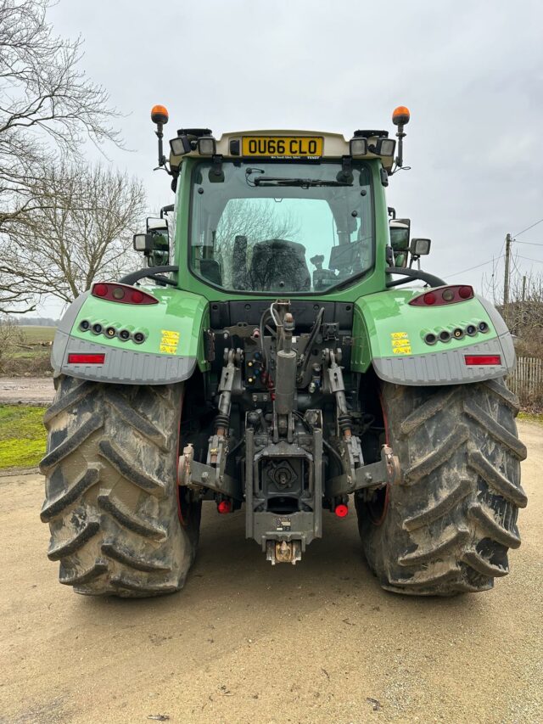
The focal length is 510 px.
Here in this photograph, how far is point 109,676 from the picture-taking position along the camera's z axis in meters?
2.12

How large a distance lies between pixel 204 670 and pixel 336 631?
0.66 m

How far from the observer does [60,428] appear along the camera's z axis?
7.68 ft

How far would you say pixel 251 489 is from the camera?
253cm

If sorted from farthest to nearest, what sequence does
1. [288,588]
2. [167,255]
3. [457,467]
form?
[167,255], [288,588], [457,467]

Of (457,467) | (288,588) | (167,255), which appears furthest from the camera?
(167,255)

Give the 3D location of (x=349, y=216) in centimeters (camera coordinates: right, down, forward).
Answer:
(50, -94, 328)

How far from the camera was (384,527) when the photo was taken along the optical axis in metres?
2.67

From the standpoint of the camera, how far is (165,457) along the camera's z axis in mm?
2355

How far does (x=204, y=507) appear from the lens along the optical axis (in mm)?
4359

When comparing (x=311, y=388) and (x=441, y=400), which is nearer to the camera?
(x=441, y=400)

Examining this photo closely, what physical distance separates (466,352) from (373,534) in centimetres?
123

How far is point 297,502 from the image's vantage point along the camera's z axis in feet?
8.90

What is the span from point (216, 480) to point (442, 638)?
4.18 ft

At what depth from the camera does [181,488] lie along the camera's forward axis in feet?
9.22

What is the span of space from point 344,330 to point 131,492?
5.30ft

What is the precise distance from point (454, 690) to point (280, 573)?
1.23 metres

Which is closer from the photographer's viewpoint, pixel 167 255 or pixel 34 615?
pixel 34 615

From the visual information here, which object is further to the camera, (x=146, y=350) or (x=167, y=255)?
(x=167, y=255)

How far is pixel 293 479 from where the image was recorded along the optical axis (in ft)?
8.69

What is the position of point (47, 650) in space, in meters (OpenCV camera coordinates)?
(-1.02, 1.31, 2.33)

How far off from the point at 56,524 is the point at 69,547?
0.13m

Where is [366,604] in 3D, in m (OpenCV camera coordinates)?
(0.49, 1.26, 2.66)
